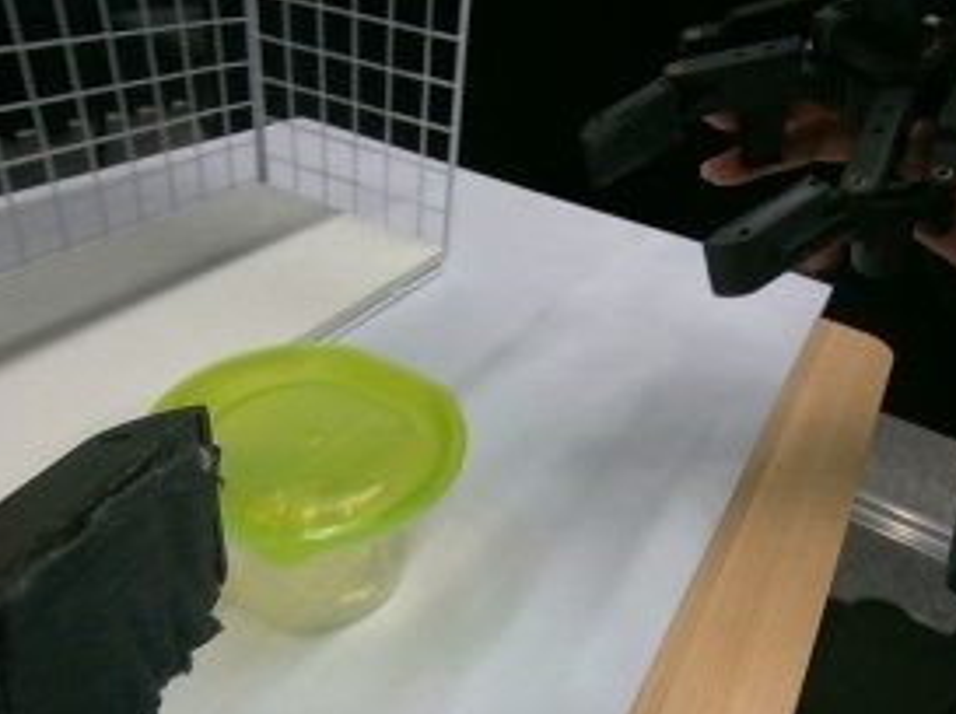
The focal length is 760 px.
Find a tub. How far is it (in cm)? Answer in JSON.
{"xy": [316, 460], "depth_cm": 25.1}
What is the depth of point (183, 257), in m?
0.438
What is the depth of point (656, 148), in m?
0.294
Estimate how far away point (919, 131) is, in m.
0.240
